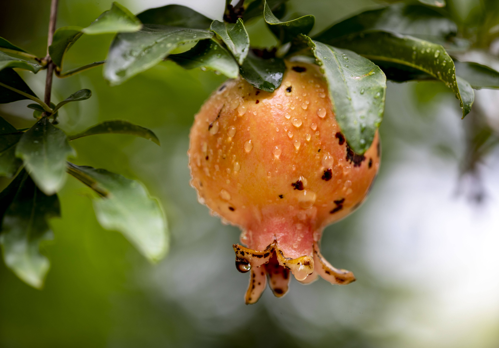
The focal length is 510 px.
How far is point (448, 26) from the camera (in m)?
0.196
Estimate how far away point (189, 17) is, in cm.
18.4
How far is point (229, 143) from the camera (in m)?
0.159
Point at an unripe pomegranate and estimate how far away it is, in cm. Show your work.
Pixel: (278, 173)
Edge pixels: (262, 92), (300, 281)
Size in pixels = √((300 - 262)² + (281 - 92)²) = 193 px
True size ≈ 6.1 cm
Depth = focal length · true size / size in pixels = 510 · 6.1 / 193 = 16.1 cm
